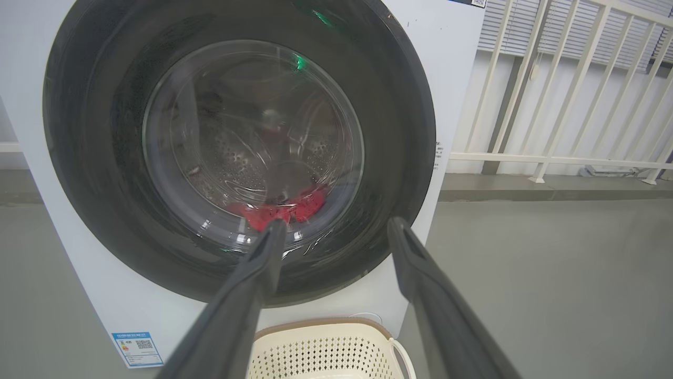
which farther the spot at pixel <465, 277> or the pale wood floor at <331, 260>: no pale wood floor visible
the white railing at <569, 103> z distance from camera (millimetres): 1302
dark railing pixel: not found
